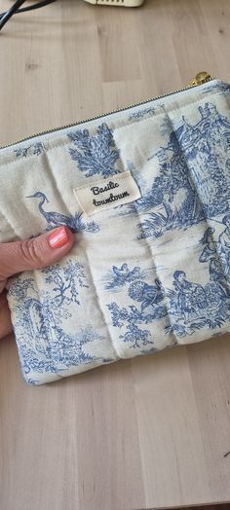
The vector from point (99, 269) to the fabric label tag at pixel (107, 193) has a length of 0.046 m.
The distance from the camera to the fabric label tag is 0.408 m.
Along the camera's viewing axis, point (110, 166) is 0.408 m out.
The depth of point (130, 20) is 0.549 m.
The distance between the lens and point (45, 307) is 0.427 m.
